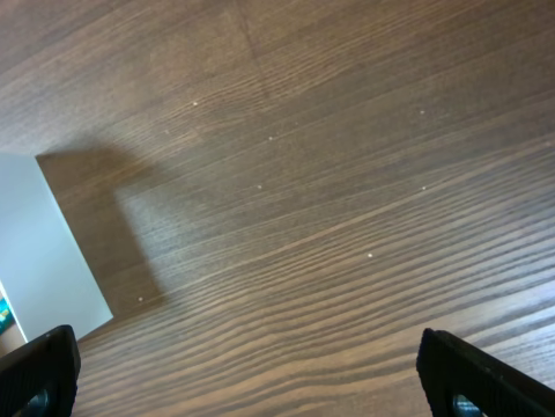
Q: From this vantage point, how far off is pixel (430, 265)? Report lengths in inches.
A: 12.9 inches
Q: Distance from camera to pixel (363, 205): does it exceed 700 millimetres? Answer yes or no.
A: No
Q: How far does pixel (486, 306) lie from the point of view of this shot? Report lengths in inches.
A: 12.8 inches
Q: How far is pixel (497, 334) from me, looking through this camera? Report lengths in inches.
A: 12.8 inches
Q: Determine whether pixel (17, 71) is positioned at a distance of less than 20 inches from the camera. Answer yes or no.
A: Yes
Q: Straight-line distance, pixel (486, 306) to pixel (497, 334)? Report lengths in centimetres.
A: 2.5 centimetres
